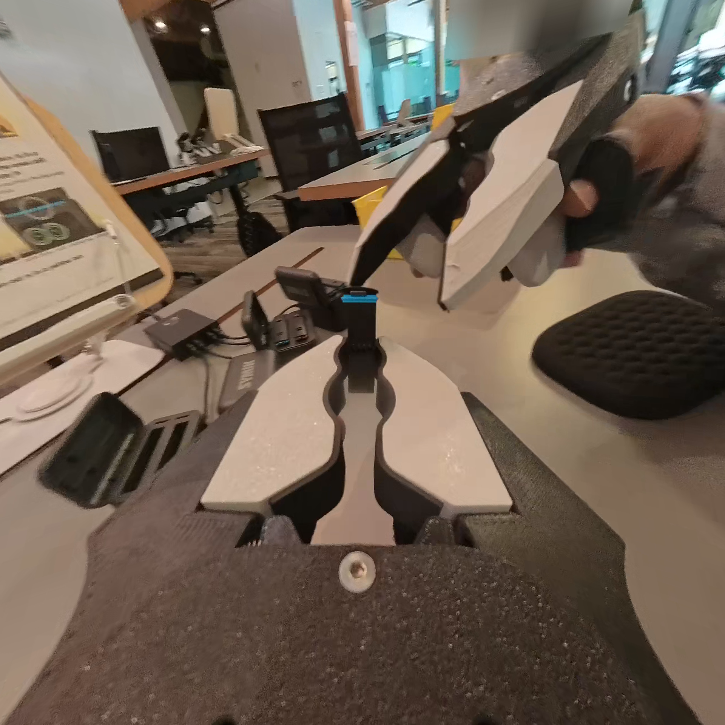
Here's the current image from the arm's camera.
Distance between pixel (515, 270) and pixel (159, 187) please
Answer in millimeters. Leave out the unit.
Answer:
2060
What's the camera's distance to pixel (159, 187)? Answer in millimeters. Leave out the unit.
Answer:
1603
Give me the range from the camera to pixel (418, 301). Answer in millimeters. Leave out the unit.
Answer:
433
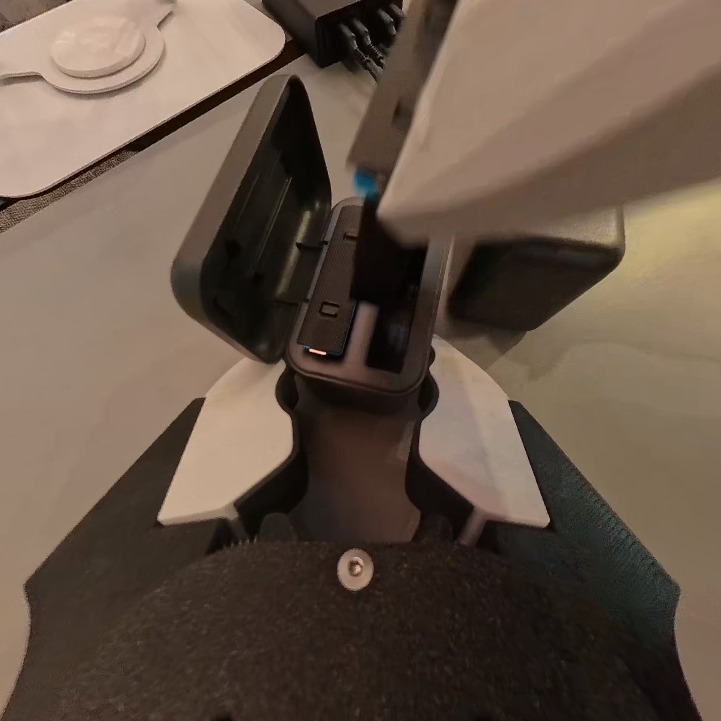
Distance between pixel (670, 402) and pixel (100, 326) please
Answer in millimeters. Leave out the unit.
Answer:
284
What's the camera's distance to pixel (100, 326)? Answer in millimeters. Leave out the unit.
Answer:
158
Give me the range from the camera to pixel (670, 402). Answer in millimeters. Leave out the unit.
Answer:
142
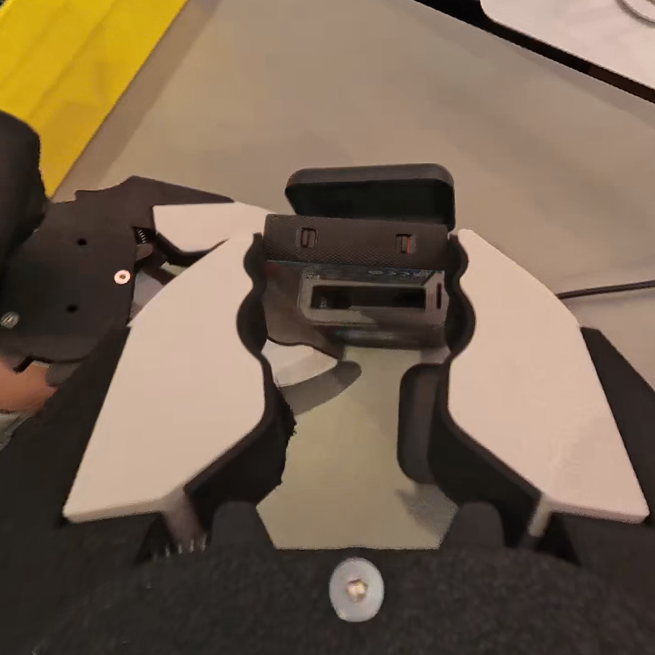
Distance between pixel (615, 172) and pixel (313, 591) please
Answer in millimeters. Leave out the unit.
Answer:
283
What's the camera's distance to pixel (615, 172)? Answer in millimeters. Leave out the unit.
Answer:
247
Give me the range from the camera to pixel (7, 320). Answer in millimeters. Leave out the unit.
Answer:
190
